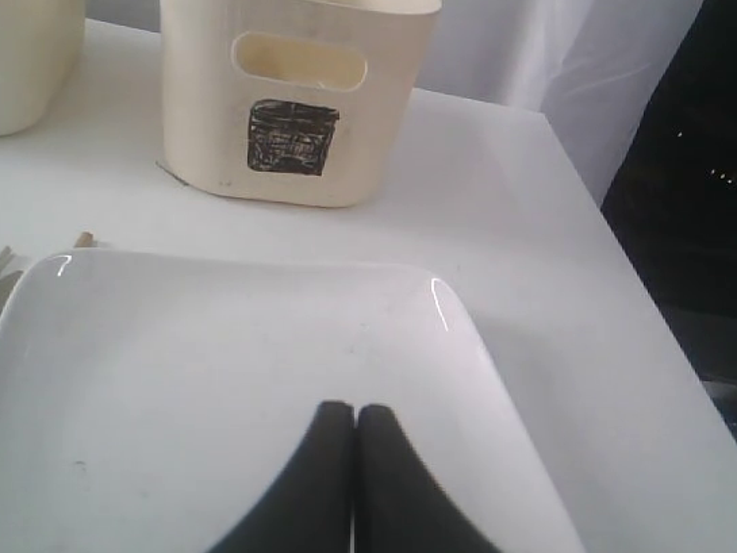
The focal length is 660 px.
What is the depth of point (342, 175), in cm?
47.4
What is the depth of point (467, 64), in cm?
79.5
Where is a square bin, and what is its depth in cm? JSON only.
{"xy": [298, 98], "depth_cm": 42.0}
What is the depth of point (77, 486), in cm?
28.2
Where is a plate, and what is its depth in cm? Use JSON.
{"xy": [196, 379], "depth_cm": 33.8}
